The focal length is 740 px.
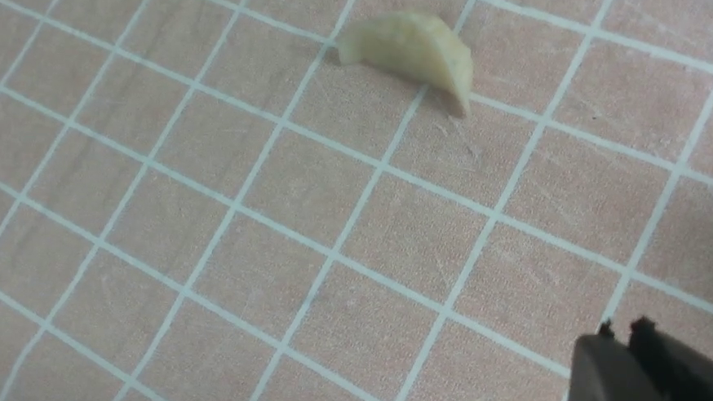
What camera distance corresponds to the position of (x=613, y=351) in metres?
0.103

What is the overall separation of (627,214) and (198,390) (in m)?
0.170

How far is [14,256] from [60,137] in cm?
5.8

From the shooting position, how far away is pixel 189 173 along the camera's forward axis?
0.315 metres

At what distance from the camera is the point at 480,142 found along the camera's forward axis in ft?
0.931

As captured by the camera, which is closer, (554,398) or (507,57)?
(554,398)

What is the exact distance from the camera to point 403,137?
0.293 meters

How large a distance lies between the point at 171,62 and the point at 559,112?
0.565ft

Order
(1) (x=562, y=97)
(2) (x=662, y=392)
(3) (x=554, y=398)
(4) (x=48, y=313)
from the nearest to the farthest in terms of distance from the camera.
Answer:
(2) (x=662, y=392), (3) (x=554, y=398), (1) (x=562, y=97), (4) (x=48, y=313)

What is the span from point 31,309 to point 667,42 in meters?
0.277

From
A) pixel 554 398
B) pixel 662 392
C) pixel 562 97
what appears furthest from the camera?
pixel 562 97

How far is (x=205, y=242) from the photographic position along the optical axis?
0.991 ft

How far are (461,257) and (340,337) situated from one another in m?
0.053

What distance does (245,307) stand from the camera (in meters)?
0.288

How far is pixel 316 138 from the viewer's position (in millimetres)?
303

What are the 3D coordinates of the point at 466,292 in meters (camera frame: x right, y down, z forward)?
(0.039, 0.033, 0.266)

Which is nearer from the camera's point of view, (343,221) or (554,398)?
(554,398)

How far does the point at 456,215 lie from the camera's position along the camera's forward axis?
0.907 feet

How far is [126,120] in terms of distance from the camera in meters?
0.333

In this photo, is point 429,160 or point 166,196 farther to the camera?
point 166,196

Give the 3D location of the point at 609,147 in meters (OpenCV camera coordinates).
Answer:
(0.091, -0.019, 0.270)

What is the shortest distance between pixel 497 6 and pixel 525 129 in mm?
55

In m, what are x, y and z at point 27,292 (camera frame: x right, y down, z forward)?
(-0.143, 0.040, 0.318)
